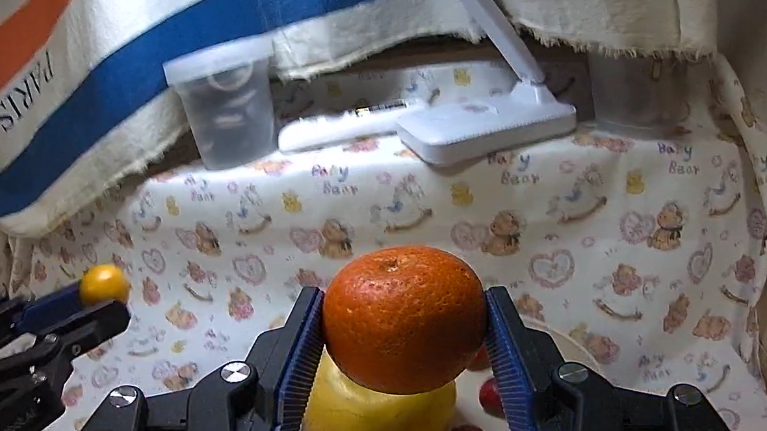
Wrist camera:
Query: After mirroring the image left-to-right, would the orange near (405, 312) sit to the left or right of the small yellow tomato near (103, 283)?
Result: Left
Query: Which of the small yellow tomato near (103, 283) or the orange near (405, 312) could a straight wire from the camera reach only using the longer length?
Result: The small yellow tomato
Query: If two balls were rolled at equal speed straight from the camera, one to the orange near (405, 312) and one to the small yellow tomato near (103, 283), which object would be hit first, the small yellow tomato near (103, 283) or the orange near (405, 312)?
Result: The orange
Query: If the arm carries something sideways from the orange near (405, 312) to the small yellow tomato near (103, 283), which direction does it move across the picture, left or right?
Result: Left
